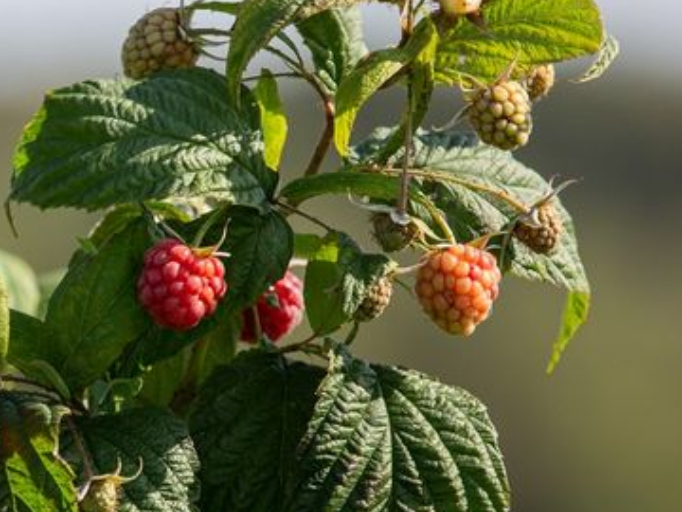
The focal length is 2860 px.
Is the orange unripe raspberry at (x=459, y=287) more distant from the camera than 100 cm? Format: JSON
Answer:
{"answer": false}
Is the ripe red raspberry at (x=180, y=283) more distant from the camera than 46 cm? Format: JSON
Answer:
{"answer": true}
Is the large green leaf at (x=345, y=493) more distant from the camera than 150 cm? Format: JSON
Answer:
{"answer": false}
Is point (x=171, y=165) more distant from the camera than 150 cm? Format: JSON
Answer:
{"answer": false}
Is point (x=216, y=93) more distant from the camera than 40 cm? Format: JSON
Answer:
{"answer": true}
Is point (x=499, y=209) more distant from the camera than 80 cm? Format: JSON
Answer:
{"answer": false}
